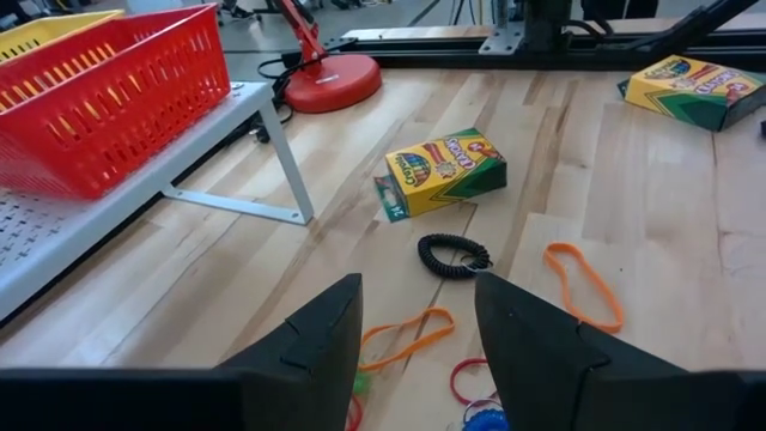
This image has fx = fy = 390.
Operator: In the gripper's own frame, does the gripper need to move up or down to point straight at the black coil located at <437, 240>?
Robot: down
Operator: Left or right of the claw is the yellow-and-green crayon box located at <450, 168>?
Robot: right
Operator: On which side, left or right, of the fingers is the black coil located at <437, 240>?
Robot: right
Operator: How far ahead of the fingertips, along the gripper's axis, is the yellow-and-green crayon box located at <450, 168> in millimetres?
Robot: 251 mm
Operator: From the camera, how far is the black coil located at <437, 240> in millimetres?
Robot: 321 mm
